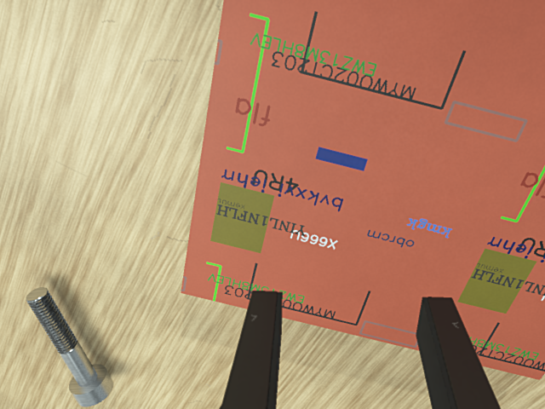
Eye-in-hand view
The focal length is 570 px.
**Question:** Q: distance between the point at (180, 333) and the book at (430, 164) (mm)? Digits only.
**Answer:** 150

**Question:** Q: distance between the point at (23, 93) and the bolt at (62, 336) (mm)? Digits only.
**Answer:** 114

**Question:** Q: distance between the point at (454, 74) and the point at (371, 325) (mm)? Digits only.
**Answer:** 107

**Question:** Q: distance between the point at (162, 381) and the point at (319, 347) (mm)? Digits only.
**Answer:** 87

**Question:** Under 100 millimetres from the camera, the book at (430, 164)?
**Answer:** No.

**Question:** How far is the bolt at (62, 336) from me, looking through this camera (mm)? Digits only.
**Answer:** 268

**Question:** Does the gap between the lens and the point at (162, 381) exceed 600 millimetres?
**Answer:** No.

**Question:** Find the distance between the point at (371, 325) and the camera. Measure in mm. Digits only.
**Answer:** 228

